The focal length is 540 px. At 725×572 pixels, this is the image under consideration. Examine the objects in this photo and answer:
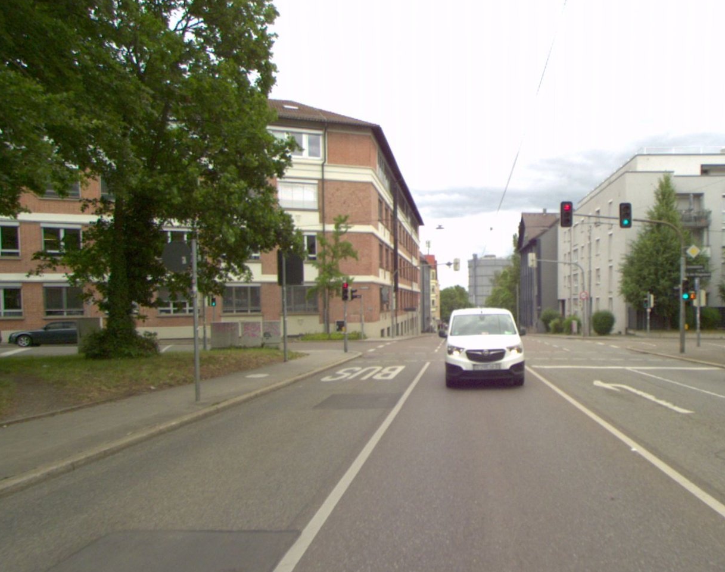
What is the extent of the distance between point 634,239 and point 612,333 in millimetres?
7513

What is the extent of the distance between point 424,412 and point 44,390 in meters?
7.47

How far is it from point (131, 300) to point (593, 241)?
144 feet

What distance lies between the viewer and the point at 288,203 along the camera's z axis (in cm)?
4030

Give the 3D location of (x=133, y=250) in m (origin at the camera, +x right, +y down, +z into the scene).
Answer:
(-6.44, -0.95, 17.44)

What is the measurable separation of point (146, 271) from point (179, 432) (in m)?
11.0

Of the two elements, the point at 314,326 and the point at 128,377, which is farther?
the point at 314,326

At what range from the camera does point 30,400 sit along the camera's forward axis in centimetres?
1084

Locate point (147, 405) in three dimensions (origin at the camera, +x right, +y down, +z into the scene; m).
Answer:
(-3.90, 2.30, 10.95)

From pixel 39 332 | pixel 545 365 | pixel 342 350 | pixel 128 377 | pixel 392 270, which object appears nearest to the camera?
pixel 128 377

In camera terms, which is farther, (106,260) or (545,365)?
(106,260)

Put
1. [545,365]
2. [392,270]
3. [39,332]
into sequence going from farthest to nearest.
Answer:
[392,270] > [39,332] > [545,365]

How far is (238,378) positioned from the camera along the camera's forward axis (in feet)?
50.1

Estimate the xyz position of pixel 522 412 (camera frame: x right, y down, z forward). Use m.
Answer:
(2.86, 2.24, 9.11)

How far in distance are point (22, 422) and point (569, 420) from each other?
859 cm

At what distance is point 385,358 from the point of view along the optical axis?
2279 cm

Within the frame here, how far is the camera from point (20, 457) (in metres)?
7.21

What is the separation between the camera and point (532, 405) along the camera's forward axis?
992 cm

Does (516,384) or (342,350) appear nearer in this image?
(516,384)

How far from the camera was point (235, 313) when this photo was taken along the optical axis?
3953 centimetres

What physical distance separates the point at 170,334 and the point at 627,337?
31.4 meters

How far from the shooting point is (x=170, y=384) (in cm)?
1325

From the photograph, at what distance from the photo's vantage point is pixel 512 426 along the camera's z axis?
8.06 m
